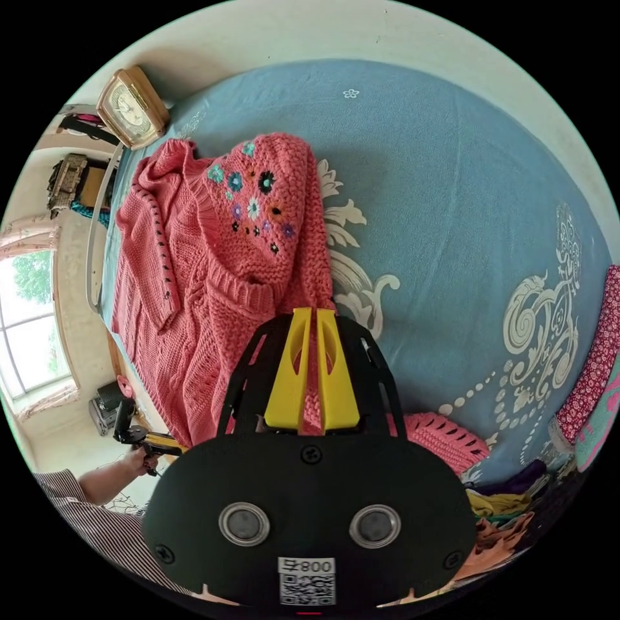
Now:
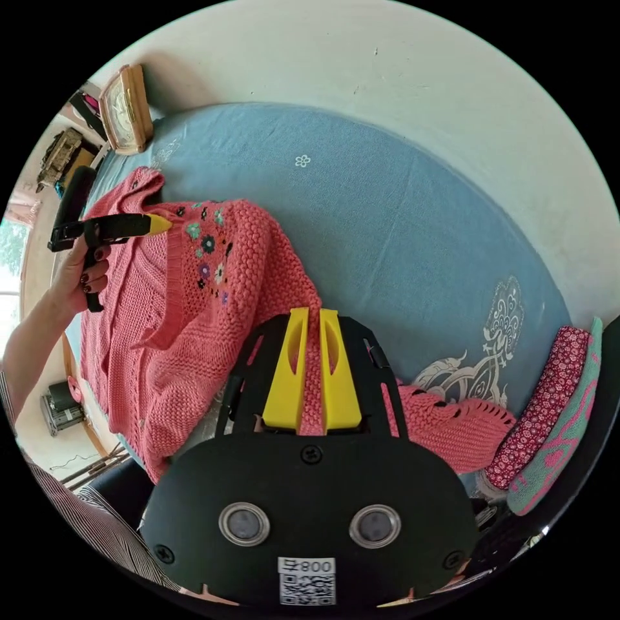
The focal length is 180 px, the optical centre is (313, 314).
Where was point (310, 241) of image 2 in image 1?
[384, 156]
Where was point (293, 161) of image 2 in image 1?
[341, 94]
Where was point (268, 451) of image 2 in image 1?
on the gripper
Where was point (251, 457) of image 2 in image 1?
on the gripper
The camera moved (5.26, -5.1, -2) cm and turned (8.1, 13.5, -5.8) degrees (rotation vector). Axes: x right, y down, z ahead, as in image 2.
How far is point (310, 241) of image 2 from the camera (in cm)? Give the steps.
Match in image 1: (384, 156)
Lens distortion: too large to triangulate
Estimated depth: about 18.2 cm
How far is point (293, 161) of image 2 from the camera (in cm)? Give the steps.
Match in image 1: (341, 94)
Lens distortion: too large to triangulate
Estimated depth: about 17.8 cm
